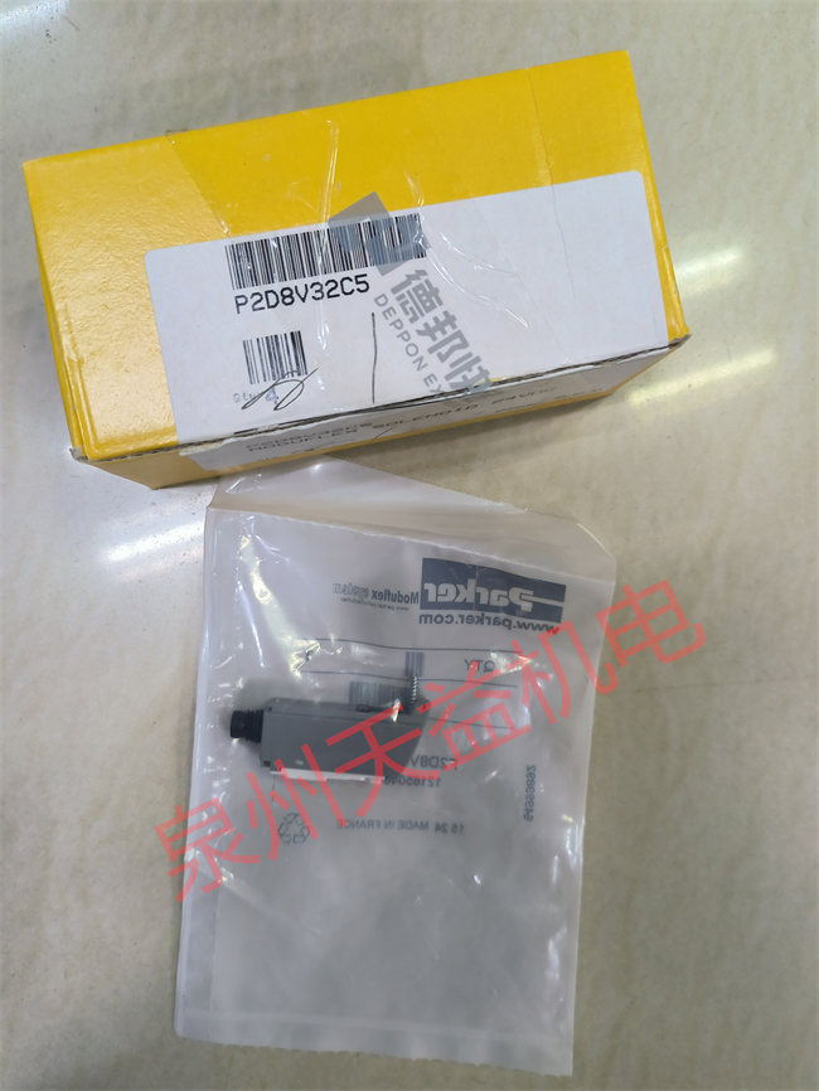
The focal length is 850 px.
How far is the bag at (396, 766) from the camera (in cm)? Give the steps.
Edge pixels: (392, 474), (392, 1055)
Actual size ≈ 14.3 cm
Size in pixels = 1055 - 474 = 581 px
Depth = focal length · actual size / size in pixels = 850 · 14.3 / 581 = 20.9 cm
